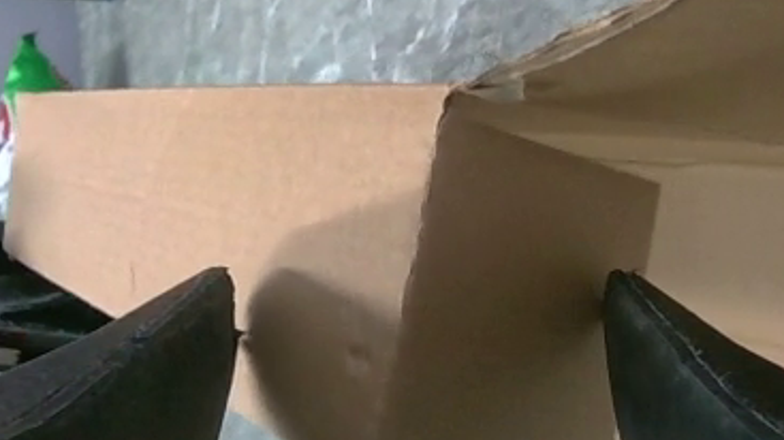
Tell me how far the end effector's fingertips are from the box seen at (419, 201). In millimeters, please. About 33 mm straight-line.
